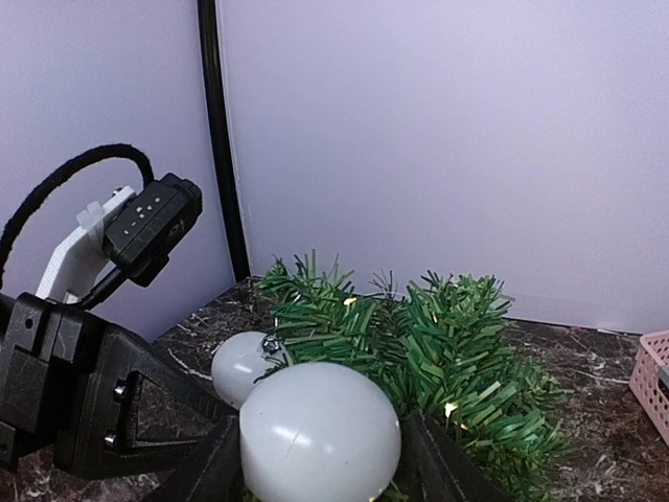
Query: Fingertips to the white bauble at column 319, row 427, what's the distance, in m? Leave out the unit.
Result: 0.020
